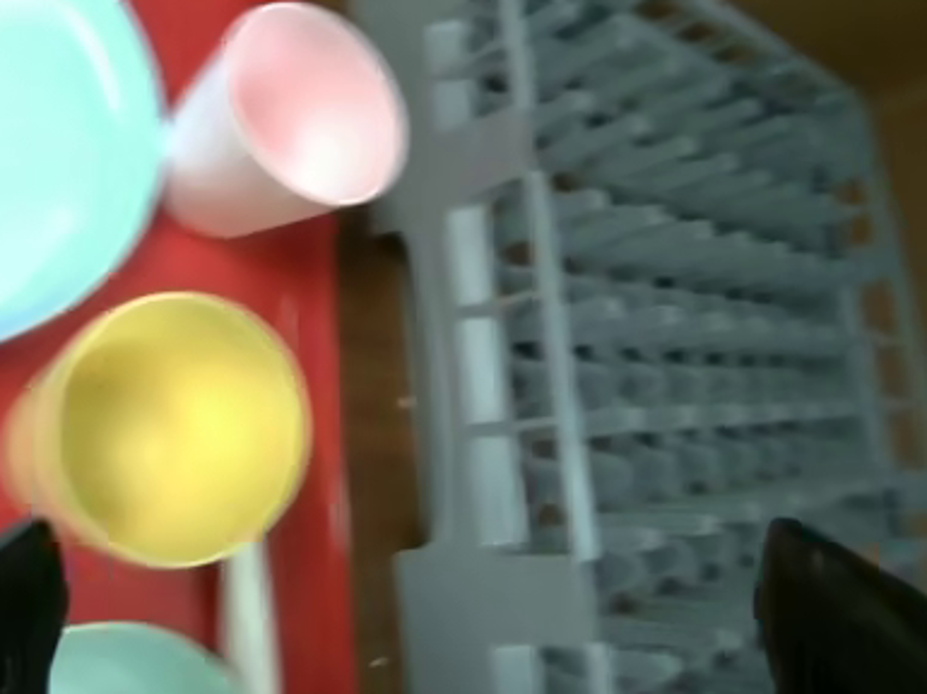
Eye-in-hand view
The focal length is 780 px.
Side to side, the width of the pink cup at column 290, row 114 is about 8.6 cm.
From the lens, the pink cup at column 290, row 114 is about 29.5 cm away.
